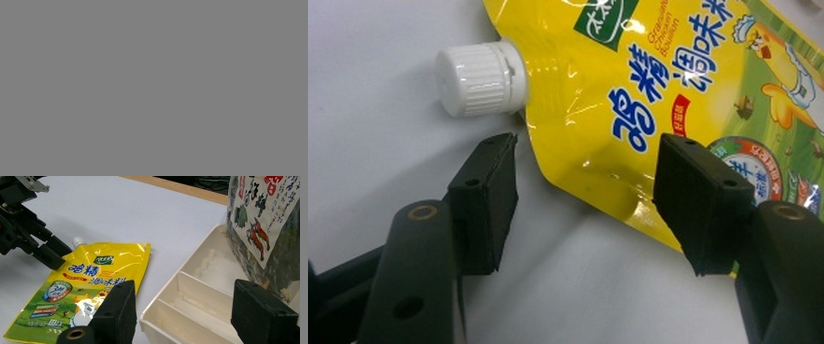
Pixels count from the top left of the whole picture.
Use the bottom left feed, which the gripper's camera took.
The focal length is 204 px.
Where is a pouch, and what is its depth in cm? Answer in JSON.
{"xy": [85, 291], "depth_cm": 29.4}
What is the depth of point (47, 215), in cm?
45.4
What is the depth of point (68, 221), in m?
0.437
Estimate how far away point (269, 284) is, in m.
0.213
